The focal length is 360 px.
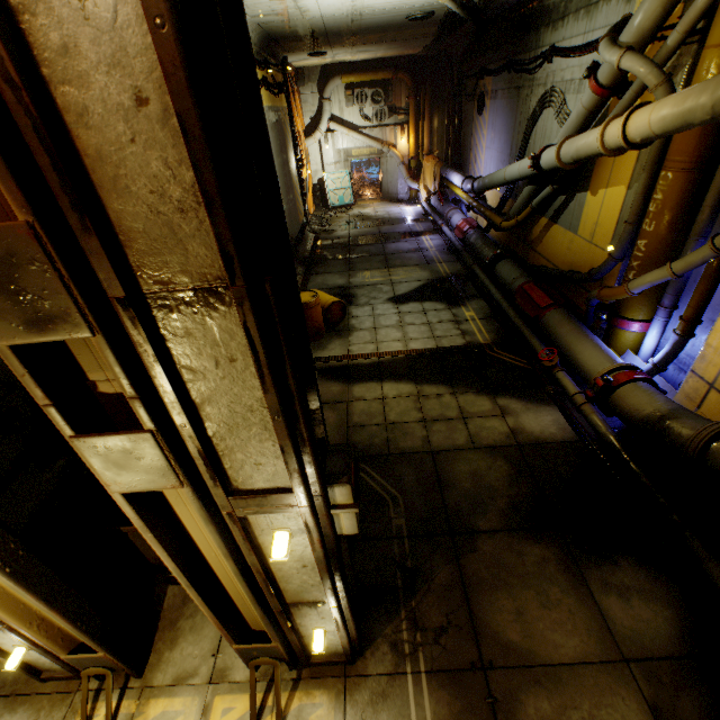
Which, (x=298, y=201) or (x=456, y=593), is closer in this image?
(x=456, y=593)

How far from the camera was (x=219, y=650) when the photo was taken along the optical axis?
421 centimetres

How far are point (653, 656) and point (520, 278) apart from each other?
332 inches

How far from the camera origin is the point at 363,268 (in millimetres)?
13883

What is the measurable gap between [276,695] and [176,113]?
491 centimetres

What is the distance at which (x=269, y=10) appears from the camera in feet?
28.4

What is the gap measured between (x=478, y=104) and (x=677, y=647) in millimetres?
17880

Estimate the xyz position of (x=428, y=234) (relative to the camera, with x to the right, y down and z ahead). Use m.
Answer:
(3.16, -5.82, 16.70)

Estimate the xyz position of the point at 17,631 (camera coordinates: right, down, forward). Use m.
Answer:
(-3.19, 2.53, 3.35)

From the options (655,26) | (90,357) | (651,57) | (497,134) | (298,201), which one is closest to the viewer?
(90,357)

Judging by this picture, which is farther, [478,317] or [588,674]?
[478,317]

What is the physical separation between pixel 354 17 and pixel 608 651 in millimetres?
14542

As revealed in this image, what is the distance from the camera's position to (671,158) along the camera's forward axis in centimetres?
589

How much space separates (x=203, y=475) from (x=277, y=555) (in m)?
0.79

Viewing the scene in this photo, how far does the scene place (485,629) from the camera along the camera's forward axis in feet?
13.7

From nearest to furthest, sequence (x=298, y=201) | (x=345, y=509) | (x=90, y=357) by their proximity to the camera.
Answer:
(x=90, y=357) < (x=345, y=509) < (x=298, y=201)

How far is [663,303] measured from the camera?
6660mm

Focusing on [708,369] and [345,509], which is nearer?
[345,509]

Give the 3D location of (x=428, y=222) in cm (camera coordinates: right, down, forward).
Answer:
(348, -705, 1842)

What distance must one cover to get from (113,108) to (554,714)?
18.4 feet

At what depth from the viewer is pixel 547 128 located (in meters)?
10.0

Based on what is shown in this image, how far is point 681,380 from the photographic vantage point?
22.6ft

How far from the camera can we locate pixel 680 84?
5.92 metres
